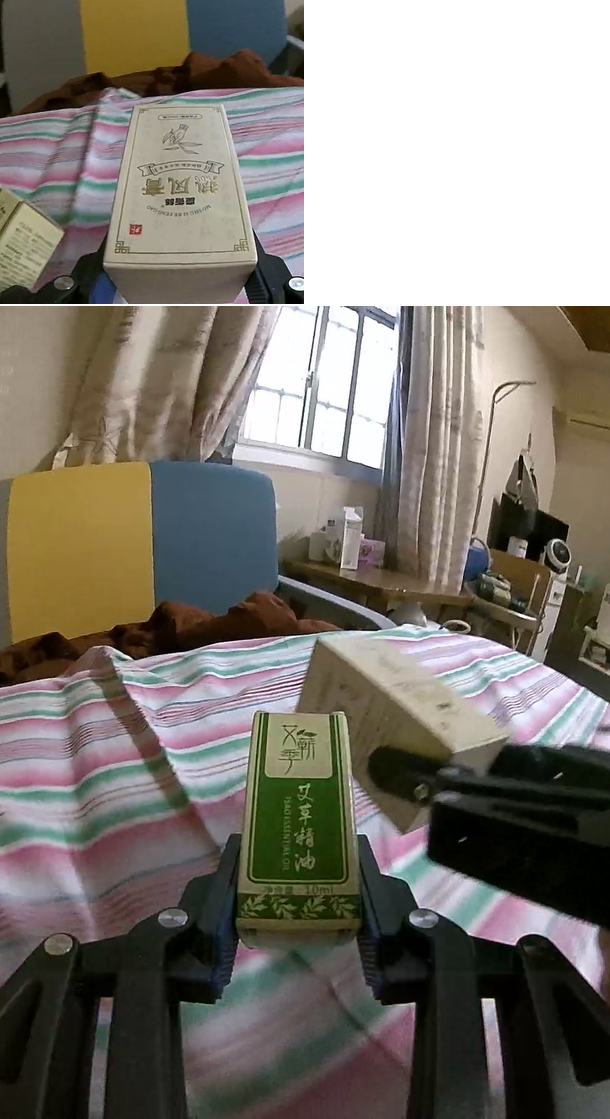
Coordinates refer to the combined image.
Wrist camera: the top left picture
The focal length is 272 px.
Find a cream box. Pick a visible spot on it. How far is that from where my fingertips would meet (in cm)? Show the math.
Where the fingertips would meet: at (181, 234), depth ≈ 12.9 cm
Cream box: at (181, 195), depth ≈ 10.2 cm
Ahead = object depth − fingertip depth = 10.2 − 12.9 = -2.7 cm
Right of the fingertips ≈ 0.0 cm
Down from the fingertips ≈ -2.3 cm
Distance = √(ahead² + right² + down²) = √((-2.7)² + 0.0² + (-2.3)²) = 3.5 cm
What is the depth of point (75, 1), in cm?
81.0
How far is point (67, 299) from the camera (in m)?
0.069
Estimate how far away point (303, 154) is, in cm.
31.0
